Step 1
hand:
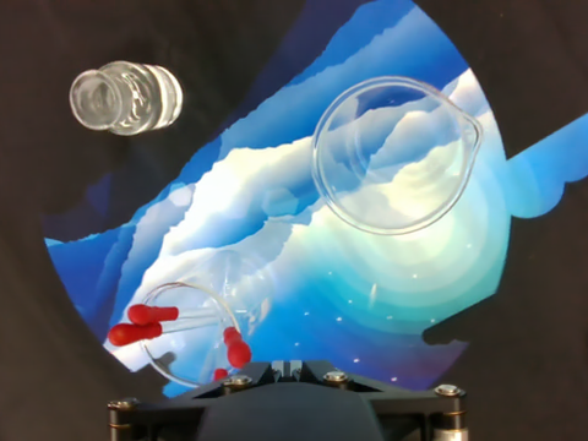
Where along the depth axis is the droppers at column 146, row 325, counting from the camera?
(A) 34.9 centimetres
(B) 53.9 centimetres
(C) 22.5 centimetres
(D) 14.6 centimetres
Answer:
(A)
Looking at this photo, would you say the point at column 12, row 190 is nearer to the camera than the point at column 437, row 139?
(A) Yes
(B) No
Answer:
(B)
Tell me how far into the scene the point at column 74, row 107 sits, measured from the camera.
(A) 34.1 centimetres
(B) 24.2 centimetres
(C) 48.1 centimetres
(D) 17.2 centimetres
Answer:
(A)
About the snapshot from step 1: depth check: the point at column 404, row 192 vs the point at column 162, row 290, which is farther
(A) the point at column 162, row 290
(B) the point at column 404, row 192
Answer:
(A)
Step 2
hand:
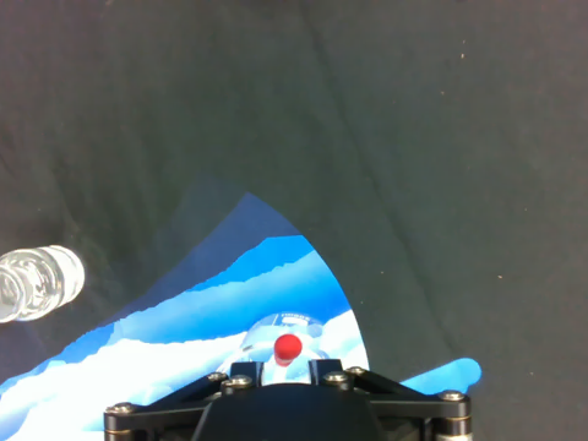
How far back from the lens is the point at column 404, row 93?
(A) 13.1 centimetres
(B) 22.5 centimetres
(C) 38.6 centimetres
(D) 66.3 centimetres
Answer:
(C)
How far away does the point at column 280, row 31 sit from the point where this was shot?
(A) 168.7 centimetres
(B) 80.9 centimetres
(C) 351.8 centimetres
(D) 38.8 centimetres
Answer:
(D)
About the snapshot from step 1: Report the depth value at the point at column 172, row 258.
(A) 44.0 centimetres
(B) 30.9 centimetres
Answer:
(A)
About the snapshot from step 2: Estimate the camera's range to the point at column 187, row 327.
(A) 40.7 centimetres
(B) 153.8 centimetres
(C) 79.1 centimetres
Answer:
(A)
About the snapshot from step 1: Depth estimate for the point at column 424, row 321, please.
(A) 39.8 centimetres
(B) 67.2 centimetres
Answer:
(A)
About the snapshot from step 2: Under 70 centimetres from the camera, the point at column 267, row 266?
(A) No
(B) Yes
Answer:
(B)
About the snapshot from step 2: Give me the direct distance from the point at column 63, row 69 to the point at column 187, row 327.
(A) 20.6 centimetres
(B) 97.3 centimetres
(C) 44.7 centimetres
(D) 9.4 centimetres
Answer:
(A)
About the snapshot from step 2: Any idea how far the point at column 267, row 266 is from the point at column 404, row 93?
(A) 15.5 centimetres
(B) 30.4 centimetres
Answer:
(A)
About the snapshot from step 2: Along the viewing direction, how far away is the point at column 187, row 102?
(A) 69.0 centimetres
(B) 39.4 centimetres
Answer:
(B)
